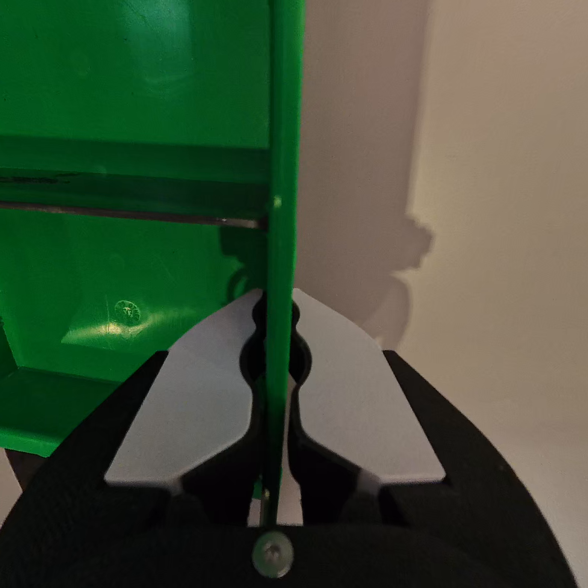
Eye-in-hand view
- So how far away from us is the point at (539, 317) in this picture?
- 166 mm
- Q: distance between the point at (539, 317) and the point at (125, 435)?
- 179 mm
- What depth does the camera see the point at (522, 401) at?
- 184 mm
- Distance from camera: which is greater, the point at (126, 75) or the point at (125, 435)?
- the point at (126, 75)
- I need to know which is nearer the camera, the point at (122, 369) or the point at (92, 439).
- the point at (92, 439)
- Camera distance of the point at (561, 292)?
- 160 mm
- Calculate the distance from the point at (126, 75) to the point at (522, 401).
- 243 mm
